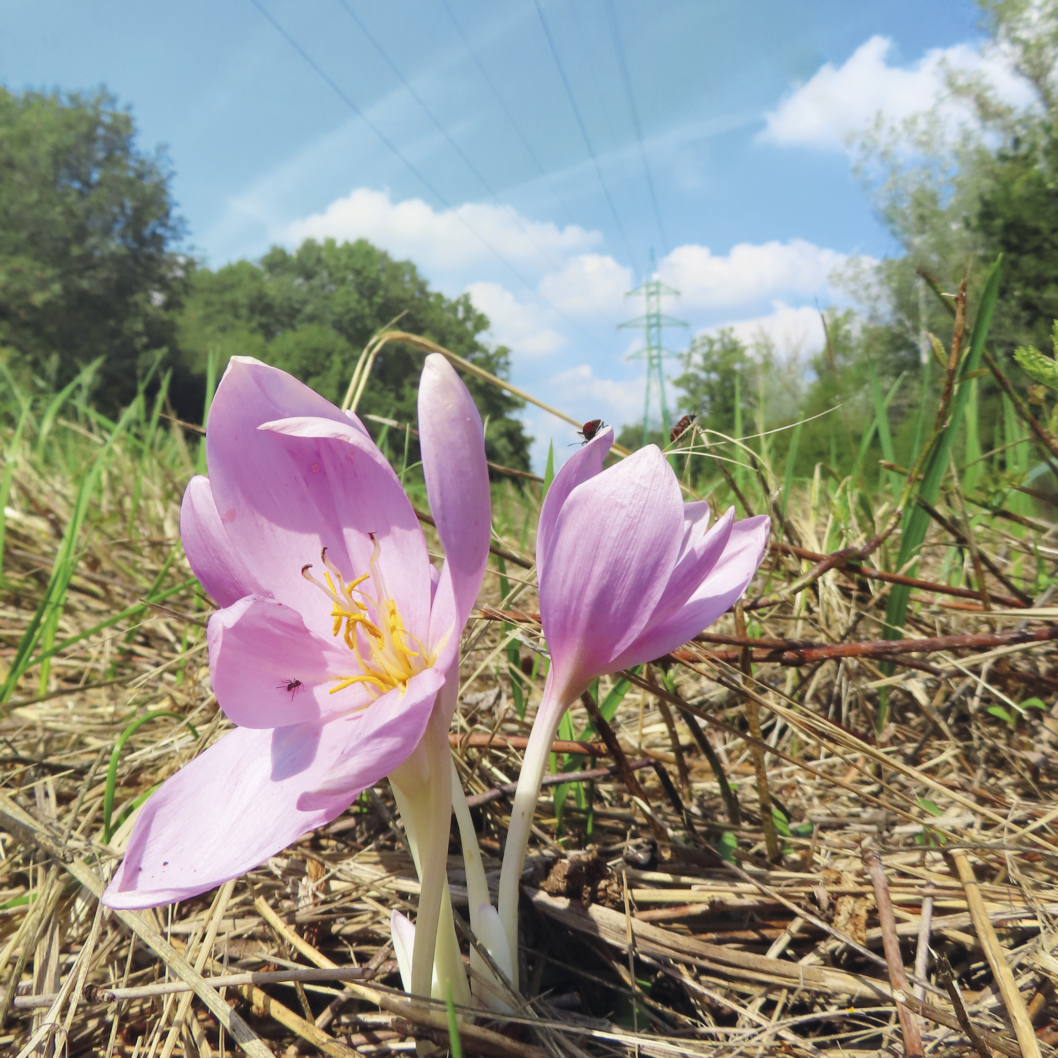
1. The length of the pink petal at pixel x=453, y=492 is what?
about 5 cm
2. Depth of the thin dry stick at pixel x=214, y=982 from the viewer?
about 17 cm
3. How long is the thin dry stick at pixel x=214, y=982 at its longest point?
about 6 cm
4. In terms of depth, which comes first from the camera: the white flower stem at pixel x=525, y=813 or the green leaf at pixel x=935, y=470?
the white flower stem
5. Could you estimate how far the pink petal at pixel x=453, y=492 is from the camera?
about 14 cm
